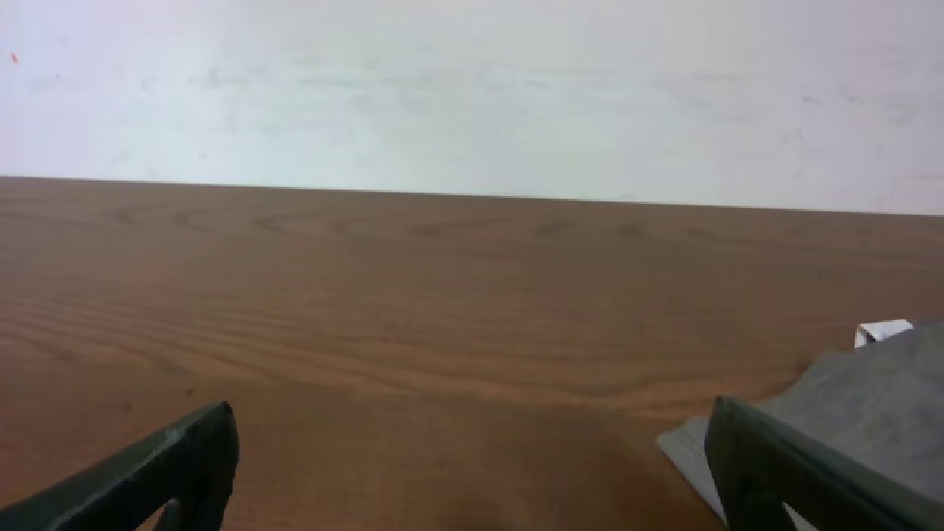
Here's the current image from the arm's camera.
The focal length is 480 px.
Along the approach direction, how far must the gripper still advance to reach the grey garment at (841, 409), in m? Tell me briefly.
About 0.154 meters along the axis.

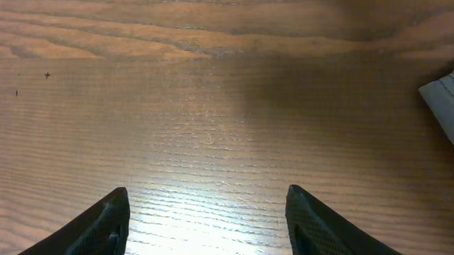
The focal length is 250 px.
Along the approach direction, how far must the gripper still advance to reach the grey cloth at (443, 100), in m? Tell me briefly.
About 0.085 meters along the axis.

